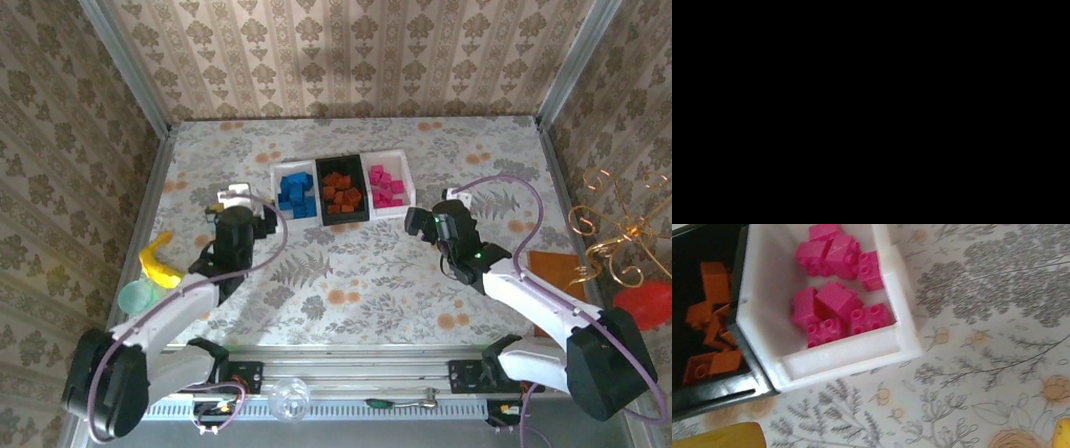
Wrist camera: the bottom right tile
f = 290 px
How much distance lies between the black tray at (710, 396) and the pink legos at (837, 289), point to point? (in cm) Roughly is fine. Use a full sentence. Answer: As the crow flies, the black tray at (710, 396) to the pink legos at (837, 289) is 14 cm.
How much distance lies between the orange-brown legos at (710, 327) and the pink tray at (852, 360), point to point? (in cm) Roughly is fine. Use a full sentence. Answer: As the crow flies, the orange-brown legos at (710, 327) to the pink tray at (852, 360) is 17 cm.
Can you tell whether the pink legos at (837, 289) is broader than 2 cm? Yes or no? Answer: yes
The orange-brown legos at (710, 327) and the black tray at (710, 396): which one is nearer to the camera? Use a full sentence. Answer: Checking the orange-brown legos at (710, 327) against the black tray at (710, 396), the one with less depth is the black tray.
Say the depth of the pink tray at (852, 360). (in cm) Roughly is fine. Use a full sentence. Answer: The estimated depth of the pink tray at (852, 360) from the camera is 21 cm.
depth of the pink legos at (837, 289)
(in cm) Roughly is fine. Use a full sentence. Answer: Relative to the camera, the pink legos at (837, 289) sits at a depth of 25 cm.
